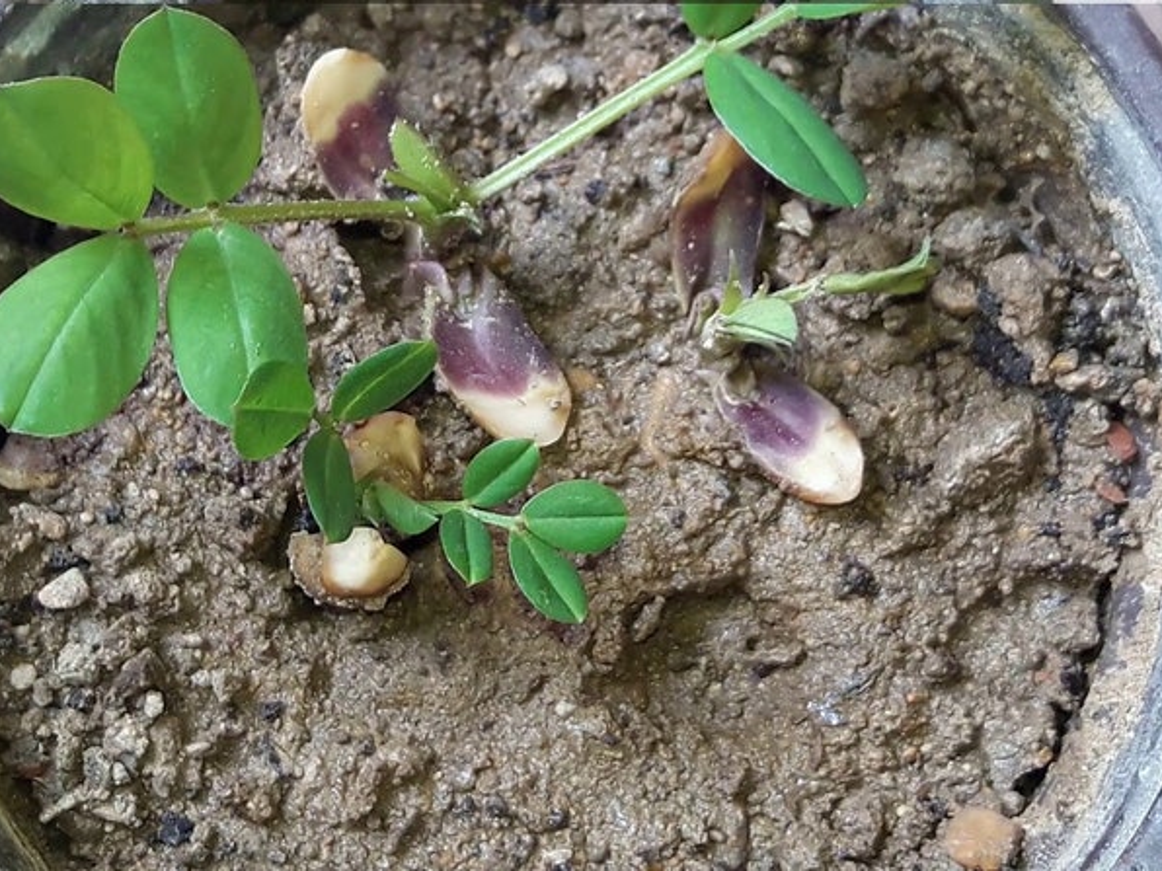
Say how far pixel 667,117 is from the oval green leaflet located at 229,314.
66 mm.

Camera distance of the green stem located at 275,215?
230 mm.

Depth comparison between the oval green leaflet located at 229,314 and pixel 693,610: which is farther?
Pixel 693,610.

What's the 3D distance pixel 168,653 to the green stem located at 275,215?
53 mm.

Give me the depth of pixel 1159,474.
252 mm.

